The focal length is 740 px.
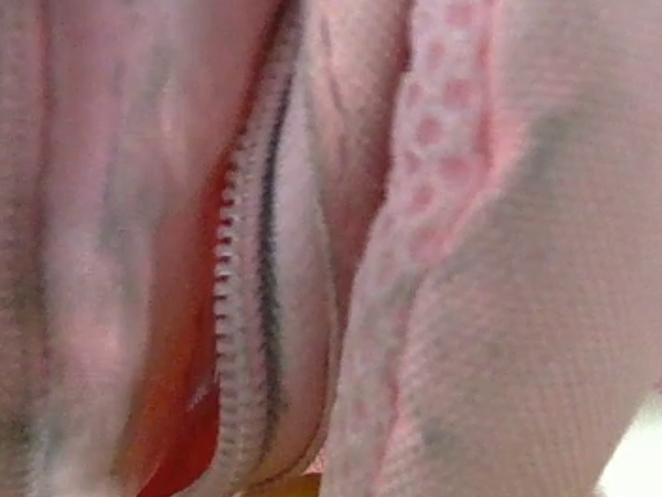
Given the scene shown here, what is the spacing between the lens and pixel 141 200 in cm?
7.3

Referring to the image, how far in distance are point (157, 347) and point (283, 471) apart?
0.020 meters

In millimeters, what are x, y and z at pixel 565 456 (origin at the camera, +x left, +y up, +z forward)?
(-19, -17, 60)

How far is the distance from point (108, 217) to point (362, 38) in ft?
0.098

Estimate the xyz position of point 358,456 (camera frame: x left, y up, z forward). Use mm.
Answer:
(-2, -17, 60)

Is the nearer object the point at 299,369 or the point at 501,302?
the point at 501,302

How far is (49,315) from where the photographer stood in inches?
2.98

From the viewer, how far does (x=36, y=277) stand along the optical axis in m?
0.074

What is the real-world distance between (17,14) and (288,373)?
0.042 m

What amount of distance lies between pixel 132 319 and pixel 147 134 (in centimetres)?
1.9

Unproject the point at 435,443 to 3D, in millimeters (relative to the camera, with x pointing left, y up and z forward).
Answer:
(-8, -15, 56)

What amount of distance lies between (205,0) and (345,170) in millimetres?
21

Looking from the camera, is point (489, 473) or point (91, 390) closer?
point (489, 473)

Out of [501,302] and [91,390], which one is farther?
[91,390]

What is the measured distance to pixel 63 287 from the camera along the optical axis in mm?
75

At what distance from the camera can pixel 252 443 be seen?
80 mm

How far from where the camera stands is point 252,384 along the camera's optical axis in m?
0.077

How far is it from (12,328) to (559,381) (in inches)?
2.02

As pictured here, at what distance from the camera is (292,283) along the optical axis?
7.4 cm

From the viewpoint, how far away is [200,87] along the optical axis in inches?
2.84

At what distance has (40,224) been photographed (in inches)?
2.84
